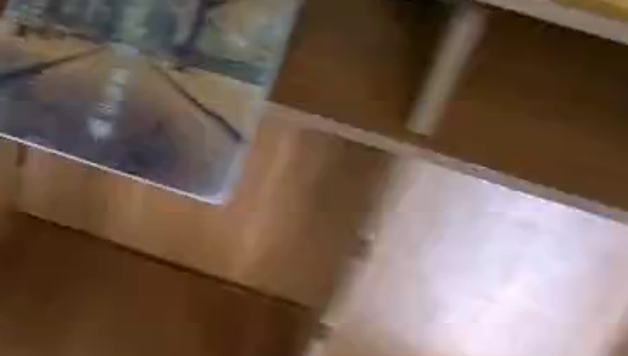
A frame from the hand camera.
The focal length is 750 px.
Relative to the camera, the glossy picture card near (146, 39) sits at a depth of 16.5 cm.
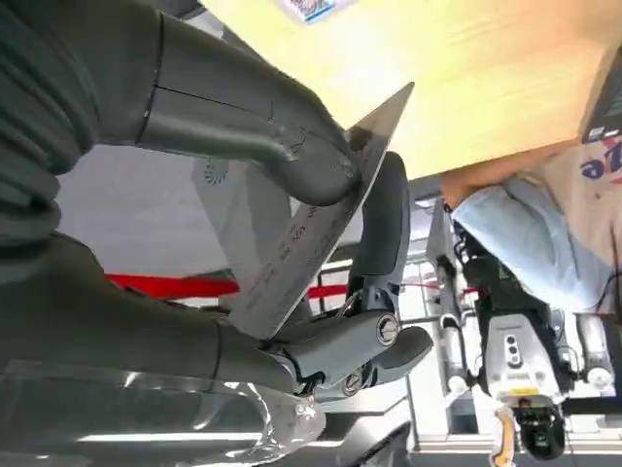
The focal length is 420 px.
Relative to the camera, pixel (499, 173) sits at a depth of 75.3 cm.
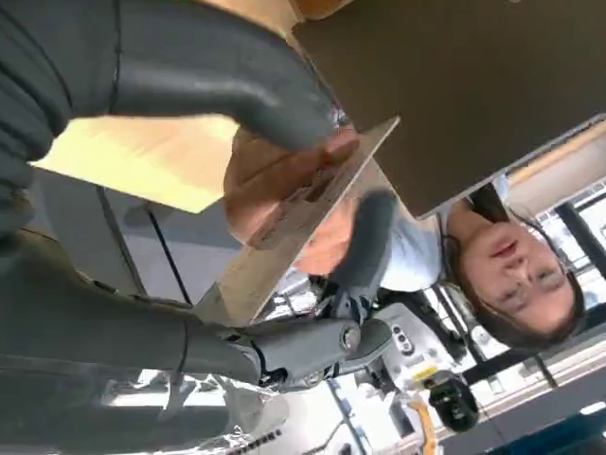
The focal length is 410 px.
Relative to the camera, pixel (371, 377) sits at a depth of 190.4 cm.
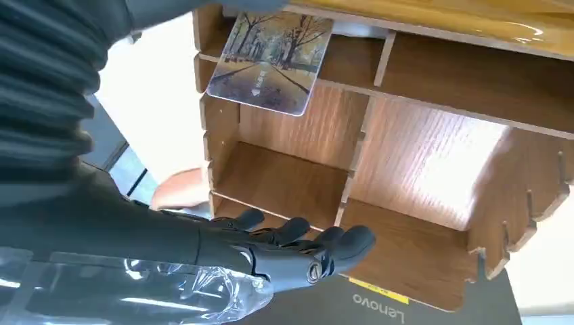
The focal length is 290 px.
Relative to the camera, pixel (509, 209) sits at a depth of 18.4 cm.
